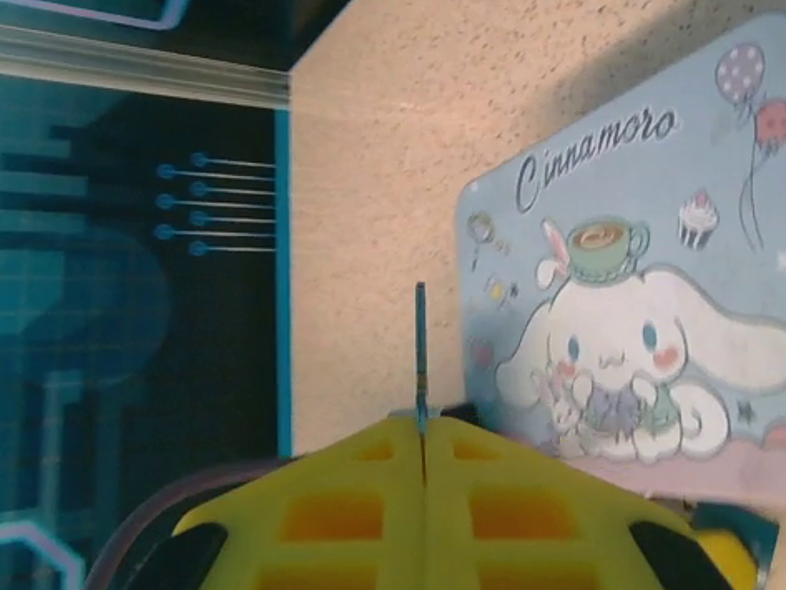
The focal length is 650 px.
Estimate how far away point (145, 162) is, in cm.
77.0
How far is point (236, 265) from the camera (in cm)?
80.1
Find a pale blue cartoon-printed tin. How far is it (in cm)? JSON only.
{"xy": [703, 276], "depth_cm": 18.9}
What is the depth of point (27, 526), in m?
0.645
